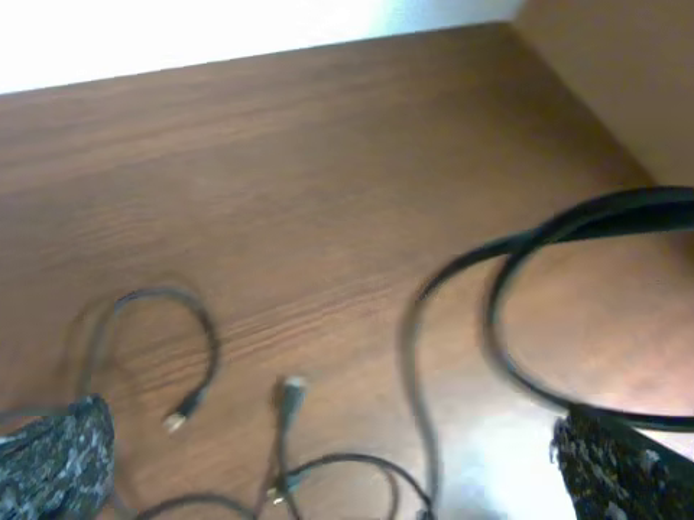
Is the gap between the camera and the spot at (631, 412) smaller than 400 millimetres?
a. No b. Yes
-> a. No
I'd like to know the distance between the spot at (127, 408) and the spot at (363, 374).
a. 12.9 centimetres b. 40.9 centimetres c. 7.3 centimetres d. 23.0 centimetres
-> d. 23.0 centimetres
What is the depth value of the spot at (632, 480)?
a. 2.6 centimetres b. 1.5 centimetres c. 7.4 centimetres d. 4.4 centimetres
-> c. 7.4 centimetres
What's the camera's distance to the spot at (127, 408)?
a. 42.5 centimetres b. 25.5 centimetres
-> a. 42.5 centimetres
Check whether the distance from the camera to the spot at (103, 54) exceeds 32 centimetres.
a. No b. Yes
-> b. Yes
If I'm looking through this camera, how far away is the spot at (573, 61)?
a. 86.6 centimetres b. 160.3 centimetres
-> a. 86.6 centimetres
